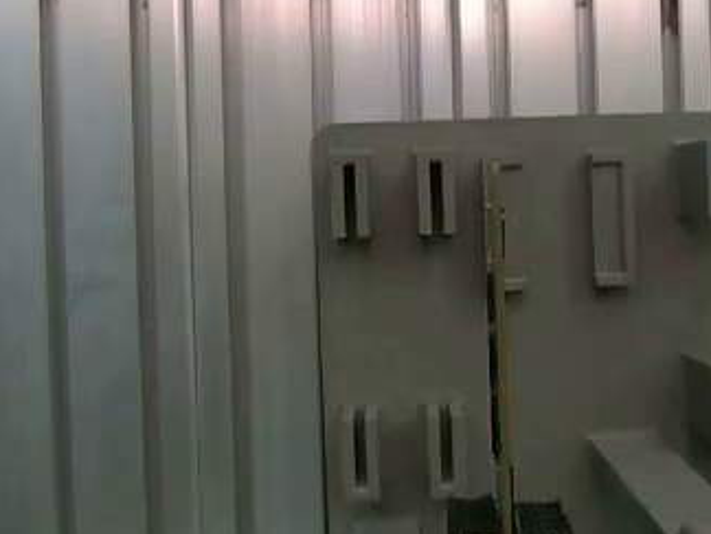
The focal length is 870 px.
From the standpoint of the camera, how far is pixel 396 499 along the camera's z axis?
39.1cm

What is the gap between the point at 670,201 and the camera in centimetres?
37.3

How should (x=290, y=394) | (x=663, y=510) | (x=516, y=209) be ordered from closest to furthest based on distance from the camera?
(x=663, y=510) < (x=516, y=209) < (x=290, y=394)

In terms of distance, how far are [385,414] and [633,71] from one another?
18.9 centimetres

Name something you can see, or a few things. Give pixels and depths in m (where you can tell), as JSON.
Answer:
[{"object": "ram", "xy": [501, 304]}, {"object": "grey fixture plate", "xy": [639, 350], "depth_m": 0.380}]

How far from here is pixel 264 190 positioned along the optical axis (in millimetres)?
393

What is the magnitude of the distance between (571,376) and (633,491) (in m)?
0.075

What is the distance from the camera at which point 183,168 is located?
39.5cm

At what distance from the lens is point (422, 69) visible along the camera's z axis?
1.265ft

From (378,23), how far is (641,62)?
4.75 inches

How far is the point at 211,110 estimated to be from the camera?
0.393 metres

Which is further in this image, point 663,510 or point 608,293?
point 608,293

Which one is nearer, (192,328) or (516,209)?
(516,209)

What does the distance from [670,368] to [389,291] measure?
130 millimetres

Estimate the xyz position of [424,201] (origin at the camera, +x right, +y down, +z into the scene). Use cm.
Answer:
(2.9, -2.8, 36.0)

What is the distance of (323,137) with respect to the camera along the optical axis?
1.254ft

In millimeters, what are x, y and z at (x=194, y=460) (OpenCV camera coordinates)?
(-71, 85, 403)

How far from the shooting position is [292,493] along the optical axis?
401 millimetres
